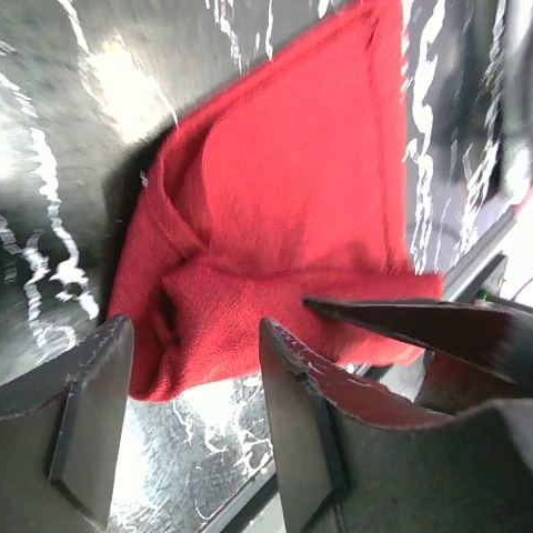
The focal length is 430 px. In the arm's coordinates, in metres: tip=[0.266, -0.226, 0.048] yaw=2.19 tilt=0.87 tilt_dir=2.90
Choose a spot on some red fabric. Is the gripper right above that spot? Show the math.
Red fabric: at (272, 200)
Going straight down, the gripper lands at: (150, 301)
Offset right in the picture ≈ 0.078 m
Offset up in the picture ≈ 0.029 m
Picture right, in the arm's axes = (cos(yaw), sin(yaw)) = (cos(2.19), sin(2.19)) = (-0.580, 0.814)
Picture up, in the arm's axes = (-sin(yaw), cos(yaw)) = (-0.814, -0.580)
Move = offset right × picture right + offset up × picture up = 0.078 × (-0.580, 0.814) + 0.029 × (-0.814, -0.580) = (-0.069, 0.047) m
Target = tip + move = (0.266, -0.226) + (-0.069, 0.047) = (0.197, -0.179) m
Length of the move = √((-0.069)² + 0.047²) = 0.083 m
Lined up (within 0.02 m)? 0.083 ≥ 0.02, so no
